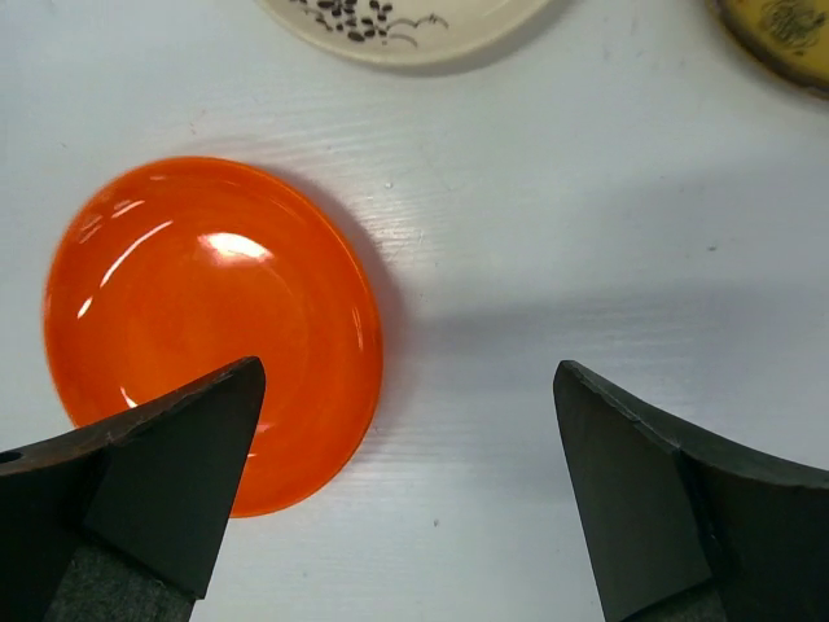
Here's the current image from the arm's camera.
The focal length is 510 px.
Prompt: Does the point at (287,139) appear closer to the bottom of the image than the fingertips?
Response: no

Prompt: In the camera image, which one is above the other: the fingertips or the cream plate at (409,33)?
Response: the cream plate at (409,33)

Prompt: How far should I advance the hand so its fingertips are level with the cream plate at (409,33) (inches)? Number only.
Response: 4.8

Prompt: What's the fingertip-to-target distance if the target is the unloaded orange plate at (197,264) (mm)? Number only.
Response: 120

